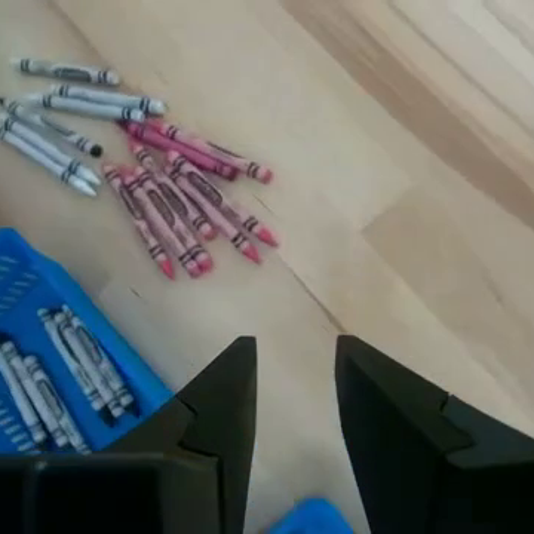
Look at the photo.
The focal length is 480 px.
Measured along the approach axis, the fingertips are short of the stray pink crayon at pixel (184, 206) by 21 centimeters.
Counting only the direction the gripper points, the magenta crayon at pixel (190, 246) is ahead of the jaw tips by 20 centimeters.
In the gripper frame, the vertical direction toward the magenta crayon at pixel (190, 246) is down.
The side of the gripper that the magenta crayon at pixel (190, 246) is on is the left.
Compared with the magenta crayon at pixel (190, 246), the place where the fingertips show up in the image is lower.
